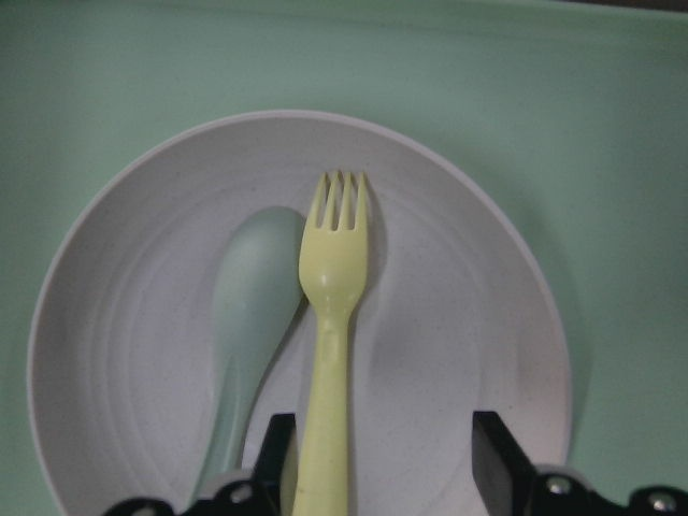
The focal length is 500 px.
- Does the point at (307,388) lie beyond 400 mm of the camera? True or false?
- False.
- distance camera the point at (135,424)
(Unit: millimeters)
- Approx. 201 mm.
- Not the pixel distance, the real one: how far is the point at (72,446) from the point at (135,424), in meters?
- Approx. 0.02 m.
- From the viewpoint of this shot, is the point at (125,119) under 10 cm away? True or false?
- False.
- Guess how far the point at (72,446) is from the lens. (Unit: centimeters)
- Approx. 19 cm.
